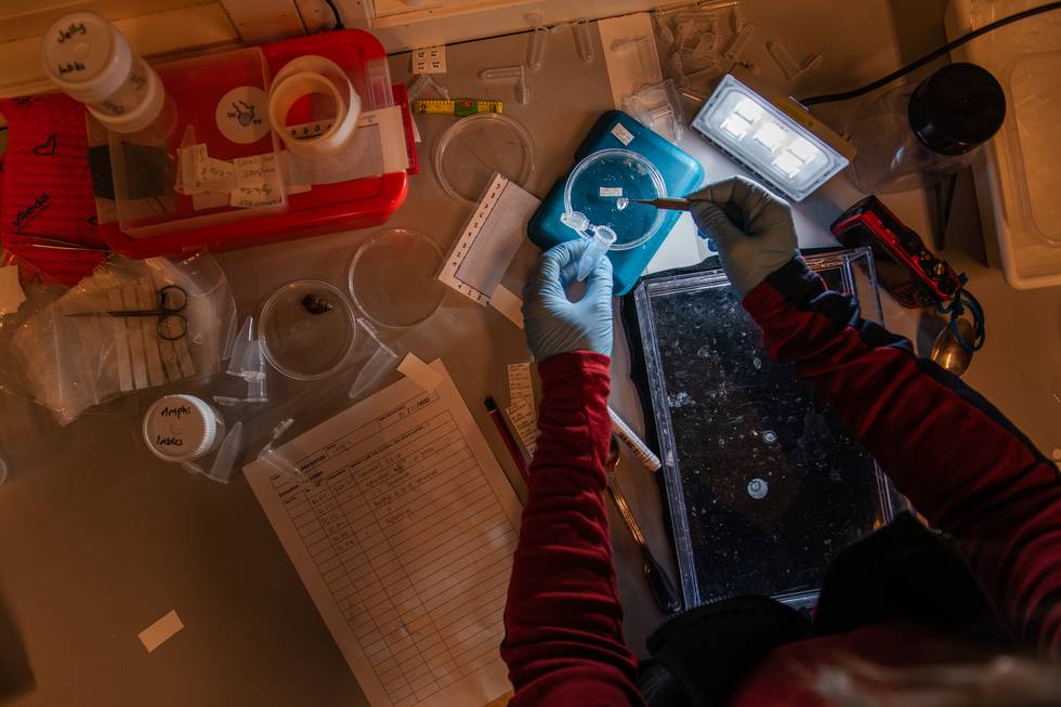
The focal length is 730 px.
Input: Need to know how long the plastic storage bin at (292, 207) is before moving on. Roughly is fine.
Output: 28 centimetres.
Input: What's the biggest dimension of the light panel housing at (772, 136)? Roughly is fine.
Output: 13 centimetres.
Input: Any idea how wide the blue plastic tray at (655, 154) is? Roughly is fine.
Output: 11 centimetres.
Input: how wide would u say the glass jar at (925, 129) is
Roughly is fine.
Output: 9 centimetres.
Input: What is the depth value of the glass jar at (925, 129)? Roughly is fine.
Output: 58 centimetres.
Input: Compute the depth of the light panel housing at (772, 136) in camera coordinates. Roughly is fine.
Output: 65 centimetres.
